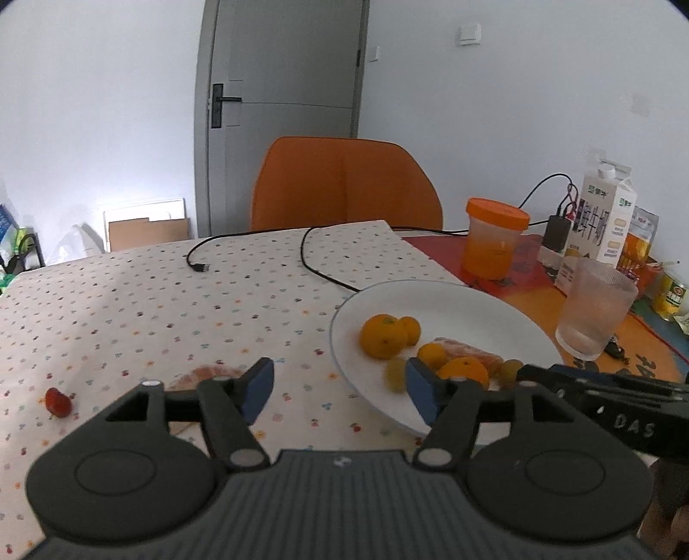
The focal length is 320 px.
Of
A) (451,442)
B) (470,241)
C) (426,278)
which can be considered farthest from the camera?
(470,241)

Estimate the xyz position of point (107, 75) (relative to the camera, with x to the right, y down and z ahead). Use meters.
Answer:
(-1.144, -1.033, 0.972)

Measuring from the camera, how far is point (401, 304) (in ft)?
1.025

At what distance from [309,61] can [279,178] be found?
117.0cm

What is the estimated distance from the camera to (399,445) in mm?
199

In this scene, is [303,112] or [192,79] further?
[303,112]

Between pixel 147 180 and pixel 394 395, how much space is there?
1628 millimetres

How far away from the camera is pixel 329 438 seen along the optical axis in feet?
0.653

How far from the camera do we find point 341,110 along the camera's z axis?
1560 millimetres

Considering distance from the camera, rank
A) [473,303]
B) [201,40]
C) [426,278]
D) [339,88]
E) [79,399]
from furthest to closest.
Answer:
1. [339,88]
2. [201,40]
3. [426,278]
4. [473,303]
5. [79,399]

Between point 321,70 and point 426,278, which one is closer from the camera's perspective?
point 426,278

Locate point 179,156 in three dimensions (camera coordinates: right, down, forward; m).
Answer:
(-0.812, -0.653, 1.355)

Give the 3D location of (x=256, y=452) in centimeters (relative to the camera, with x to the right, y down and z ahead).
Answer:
(-1.9, 3.6, 6.1)

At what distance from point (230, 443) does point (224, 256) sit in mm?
400

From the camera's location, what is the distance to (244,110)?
1.364 metres

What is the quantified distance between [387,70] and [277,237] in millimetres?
1286

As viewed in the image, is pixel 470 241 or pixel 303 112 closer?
pixel 470 241

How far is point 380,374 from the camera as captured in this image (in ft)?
0.807

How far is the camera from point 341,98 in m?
1.522

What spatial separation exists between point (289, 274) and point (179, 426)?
24.5 centimetres

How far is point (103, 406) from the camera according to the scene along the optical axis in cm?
18.7

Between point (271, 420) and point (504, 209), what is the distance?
420mm

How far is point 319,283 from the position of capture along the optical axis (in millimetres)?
383
